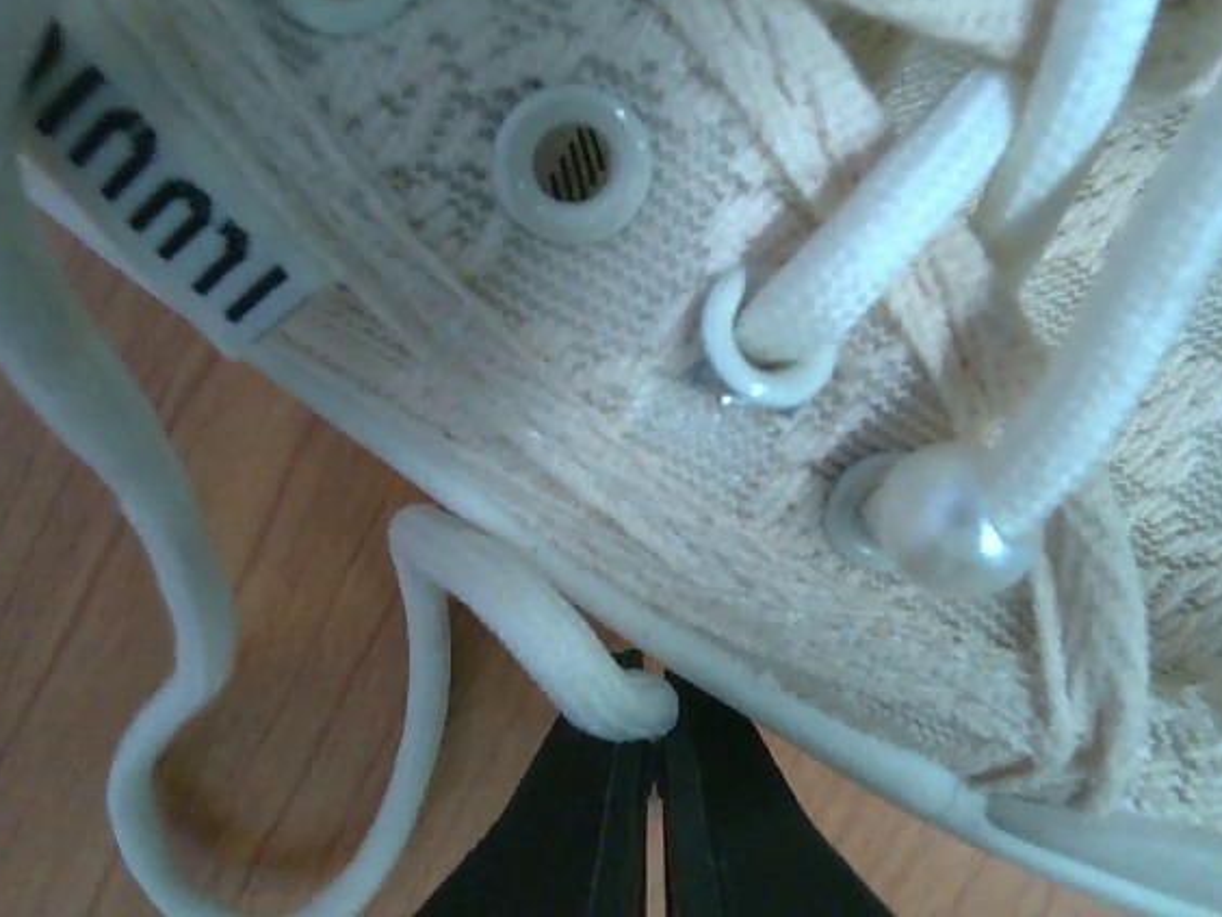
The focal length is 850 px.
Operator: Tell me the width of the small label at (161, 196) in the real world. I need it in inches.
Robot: 0.4 in
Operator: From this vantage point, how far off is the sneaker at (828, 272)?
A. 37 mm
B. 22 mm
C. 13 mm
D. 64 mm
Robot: D
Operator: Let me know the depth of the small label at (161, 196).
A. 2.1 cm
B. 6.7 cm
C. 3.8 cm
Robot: B
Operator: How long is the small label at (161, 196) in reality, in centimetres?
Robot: 2.7 cm
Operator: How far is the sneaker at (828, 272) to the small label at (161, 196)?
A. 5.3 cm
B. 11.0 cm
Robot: A
